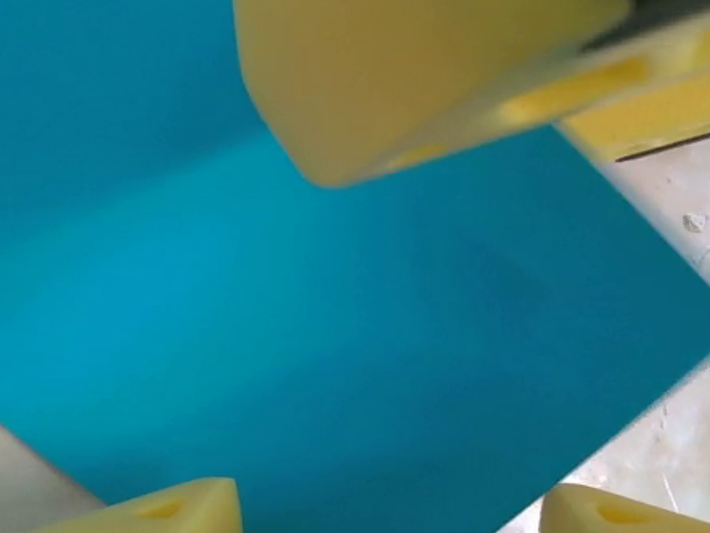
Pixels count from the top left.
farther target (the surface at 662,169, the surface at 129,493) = surface at 662,169
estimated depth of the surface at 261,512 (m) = 0.113
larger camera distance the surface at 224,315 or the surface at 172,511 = surface at 224,315
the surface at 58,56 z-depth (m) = 0.131
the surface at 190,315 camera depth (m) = 0.119
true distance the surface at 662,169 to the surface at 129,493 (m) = 0.163
